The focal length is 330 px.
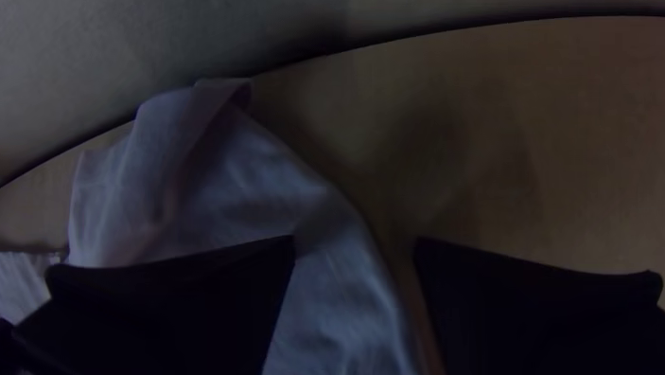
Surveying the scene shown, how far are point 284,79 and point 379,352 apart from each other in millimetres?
120

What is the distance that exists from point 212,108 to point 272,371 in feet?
0.375

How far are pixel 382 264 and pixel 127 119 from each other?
0.186 m

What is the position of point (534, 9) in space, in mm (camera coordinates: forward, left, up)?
(121, -101, 87)

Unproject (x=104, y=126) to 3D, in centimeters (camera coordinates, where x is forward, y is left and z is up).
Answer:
(18.6, 16.3, 3.9)

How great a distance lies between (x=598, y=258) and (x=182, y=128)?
0.178m

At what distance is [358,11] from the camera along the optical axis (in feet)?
0.421

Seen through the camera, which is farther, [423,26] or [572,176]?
[423,26]

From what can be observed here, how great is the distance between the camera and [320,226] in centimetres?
12.1

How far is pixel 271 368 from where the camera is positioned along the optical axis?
12.1 cm

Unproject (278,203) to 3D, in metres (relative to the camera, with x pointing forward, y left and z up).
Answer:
(0.127, 0.021, -0.006)

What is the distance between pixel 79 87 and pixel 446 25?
0.699 feet

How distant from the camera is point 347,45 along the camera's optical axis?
15.0cm

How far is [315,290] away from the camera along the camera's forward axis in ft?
0.393

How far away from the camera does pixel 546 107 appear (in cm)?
10.7

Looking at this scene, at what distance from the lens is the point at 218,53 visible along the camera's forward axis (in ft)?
0.478

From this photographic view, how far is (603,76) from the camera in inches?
3.96

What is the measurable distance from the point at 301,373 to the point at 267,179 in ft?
0.267

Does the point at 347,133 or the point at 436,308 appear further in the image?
the point at 347,133

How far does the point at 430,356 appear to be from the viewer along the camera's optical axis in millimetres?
107
